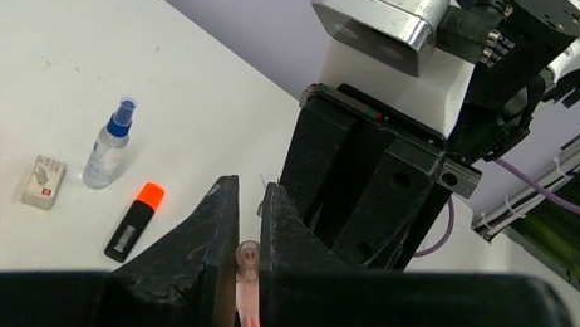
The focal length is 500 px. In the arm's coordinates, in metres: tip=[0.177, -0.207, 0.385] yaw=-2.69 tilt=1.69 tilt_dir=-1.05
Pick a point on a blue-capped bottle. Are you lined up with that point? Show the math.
Blue-capped bottle: at (114, 136)
Spot straight below the gripper: below the picture
Error right in the picture ≈ -0.032 m
Error up in the picture ≈ 0.273 m
Picture right, in the arm's axes = (cos(yaw), sin(yaw)) = (cos(-2.69), sin(-2.69)) = (-0.900, -0.436)
Picture up, in the arm's axes = (-sin(yaw), cos(yaw)) = (0.436, -0.900)
Move = error right · picture right + error up · picture up = -0.032 · (-0.900, -0.436) + 0.273 · (0.436, -0.900) = (0.148, -0.232) m
Target = tip + move = (0.177, -0.207) + (0.148, -0.232) = (0.325, -0.439) m
Distance to move = √(0.148² + (-0.232)²) = 0.275 m
Lined up (within 0.02 m)? 0.275 ≥ 0.02, so no
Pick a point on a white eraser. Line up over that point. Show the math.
White eraser: at (48, 171)
Spot straight below the gripper: below the picture
Error right in the picture ≈ -0.081 m
Error up in the picture ≈ 0.262 m
Picture right, in the arm's axes = (cos(yaw), sin(yaw)) = (cos(-2.69), sin(-2.69)) = (-0.900, -0.436)
Picture up, in the arm's axes = (-sin(yaw), cos(yaw)) = (0.436, -0.900)
Move = error right · picture right + error up · picture up = -0.081 · (-0.900, -0.436) + 0.262 · (0.436, -0.900) = (0.187, -0.200) m
Target = tip + move = (0.177, -0.207) + (0.187, -0.200) = (0.364, -0.407) m
Distance to move = √(0.187² + (-0.200)²) = 0.274 m
Lined up already (within 0.02 m)? 0.274 ≥ 0.02, so no
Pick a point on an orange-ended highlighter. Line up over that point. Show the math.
Orange-ended highlighter: at (145, 205)
Spot straight below the gripper: below the picture
Error right in the picture ≈ 0.027 m
Error up in the picture ≈ 0.260 m
Picture right, in the arm's axes = (cos(yaw), sin(yaw)) = (cos(-2.69), sin(-2.69)) = (-0.900, -0.436)
Picture up, in the arm's axes = (-sin(yaw), cos(yaw)) = (0.436, -0.900)
Move = error right · picture right + error up · picture up = 0.027 · (-0.900, -0.436) + 0.260 · (0.436, -0.900) = (0.089, -0.246) m
Target = tip + move = (0.177, -0.207) + (0.089, -0.246) = (0.266, -0.453) m
Distance to move = √(0.089² + (-0.246)²) = 0.262 m
Lined up already (within 0.02 m)? 0.262 ≥ 0.02, so no
